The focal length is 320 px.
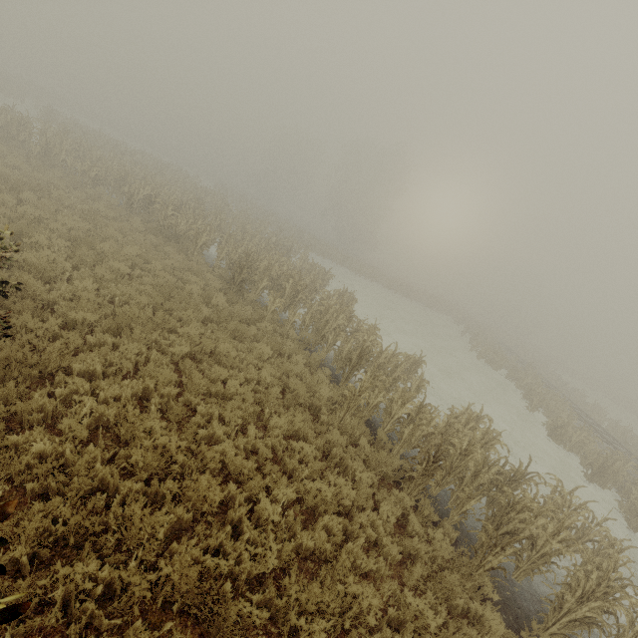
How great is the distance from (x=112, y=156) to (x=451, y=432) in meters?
27.6

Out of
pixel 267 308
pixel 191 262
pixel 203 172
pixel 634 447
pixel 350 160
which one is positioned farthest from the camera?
pixel 203 172

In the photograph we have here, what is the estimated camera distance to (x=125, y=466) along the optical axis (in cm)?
513

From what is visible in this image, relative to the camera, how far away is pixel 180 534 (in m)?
4.63

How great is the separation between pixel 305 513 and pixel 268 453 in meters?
1.28

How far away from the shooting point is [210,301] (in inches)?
456

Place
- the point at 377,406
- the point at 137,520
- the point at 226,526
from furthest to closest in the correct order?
the point at 377,406
the point at 226,526
the point at 137,520

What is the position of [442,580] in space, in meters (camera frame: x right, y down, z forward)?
(2.12, 4.51, 5.49)

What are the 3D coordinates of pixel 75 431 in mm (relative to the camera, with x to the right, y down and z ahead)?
(-3692, 1699, 4832)

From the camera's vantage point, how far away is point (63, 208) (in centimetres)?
1262

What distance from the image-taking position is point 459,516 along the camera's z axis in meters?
8.00

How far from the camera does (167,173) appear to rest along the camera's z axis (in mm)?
30234

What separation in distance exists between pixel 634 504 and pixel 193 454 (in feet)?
57.3

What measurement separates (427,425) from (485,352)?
70.7 ft

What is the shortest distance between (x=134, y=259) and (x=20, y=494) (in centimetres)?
889

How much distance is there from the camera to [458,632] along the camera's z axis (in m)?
5.06

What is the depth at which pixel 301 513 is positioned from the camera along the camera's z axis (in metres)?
5.89

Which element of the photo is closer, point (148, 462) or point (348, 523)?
point (148, 462)

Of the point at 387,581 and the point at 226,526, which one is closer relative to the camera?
the point at 226,526

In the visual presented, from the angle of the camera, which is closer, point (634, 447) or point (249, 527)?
point (249, 527)

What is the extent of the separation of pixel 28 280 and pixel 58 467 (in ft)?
16.1
